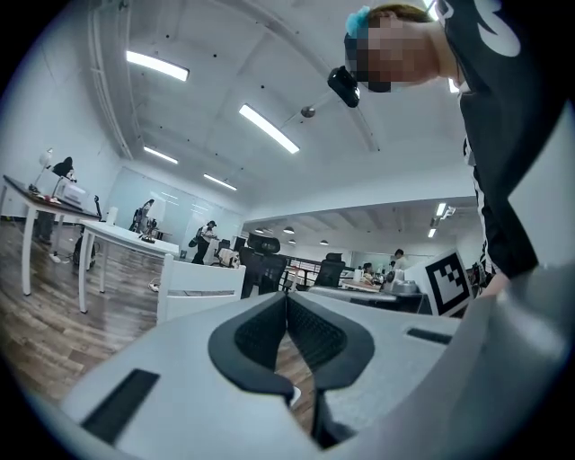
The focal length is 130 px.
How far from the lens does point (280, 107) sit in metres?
2.16

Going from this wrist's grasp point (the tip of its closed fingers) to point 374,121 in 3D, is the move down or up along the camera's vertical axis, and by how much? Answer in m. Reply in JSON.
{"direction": "up", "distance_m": 1.958}

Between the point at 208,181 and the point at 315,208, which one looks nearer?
the point at 315,208

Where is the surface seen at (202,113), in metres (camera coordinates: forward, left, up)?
(2.411, 2.030, 2.780)

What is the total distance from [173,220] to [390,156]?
654.3 centimetres

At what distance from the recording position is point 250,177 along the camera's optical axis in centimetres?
511.8

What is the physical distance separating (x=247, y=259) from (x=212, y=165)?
4915mm

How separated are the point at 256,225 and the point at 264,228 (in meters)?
0.40

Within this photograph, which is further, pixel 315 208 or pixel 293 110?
pixel 315 208

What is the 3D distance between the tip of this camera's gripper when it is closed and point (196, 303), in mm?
524

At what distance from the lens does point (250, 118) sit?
170.7cm

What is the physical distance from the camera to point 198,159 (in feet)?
13.95

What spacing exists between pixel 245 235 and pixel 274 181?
9.362ft

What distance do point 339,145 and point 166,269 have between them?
354.0cm

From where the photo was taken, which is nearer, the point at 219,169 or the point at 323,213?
the point at 323,213

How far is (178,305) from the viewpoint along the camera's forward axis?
1.194 feet

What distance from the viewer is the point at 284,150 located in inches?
133.99

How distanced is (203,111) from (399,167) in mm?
4422

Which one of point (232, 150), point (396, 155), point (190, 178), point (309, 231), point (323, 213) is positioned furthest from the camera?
point (309, 231)

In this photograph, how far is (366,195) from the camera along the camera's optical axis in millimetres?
2377

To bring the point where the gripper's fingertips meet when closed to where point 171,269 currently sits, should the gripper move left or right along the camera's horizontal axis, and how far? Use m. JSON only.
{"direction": "left", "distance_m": 0.390}

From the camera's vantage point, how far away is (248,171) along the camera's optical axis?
473.3 centimetres

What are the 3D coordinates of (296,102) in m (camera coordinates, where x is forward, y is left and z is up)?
(2.005, -0.209, 2.334)

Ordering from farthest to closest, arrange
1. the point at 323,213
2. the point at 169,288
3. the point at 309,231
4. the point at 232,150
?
the point at 309,231
the point at 232,150
the point at 323,213
the point at 169,288

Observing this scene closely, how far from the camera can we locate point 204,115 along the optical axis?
2.47 m

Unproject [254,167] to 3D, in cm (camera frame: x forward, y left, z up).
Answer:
(445.0, 108.5, 208.8)

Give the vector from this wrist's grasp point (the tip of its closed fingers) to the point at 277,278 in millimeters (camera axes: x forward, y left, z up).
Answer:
(1149, 91, -449)
